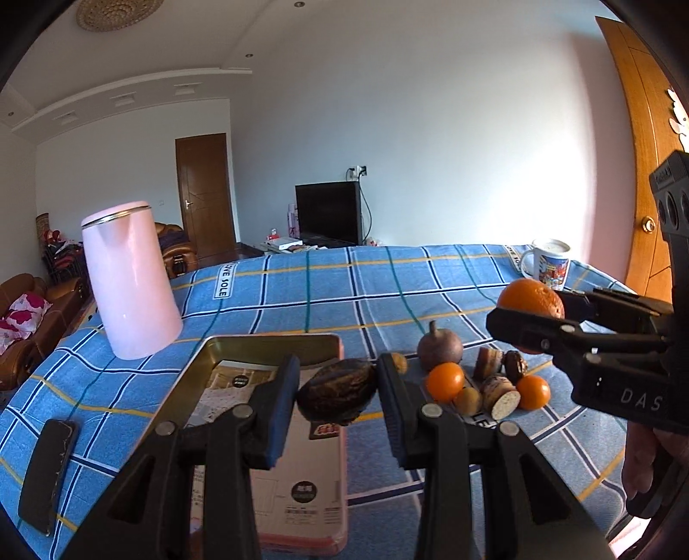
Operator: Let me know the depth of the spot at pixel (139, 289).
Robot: 0.290 m
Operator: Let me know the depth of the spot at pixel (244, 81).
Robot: 2.745 m
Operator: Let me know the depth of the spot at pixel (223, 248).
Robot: 4.218 m
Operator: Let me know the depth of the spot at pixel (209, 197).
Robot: 3.786 m
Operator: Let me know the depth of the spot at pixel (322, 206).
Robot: 1.918 m
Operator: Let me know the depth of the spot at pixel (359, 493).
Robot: 0.148 m
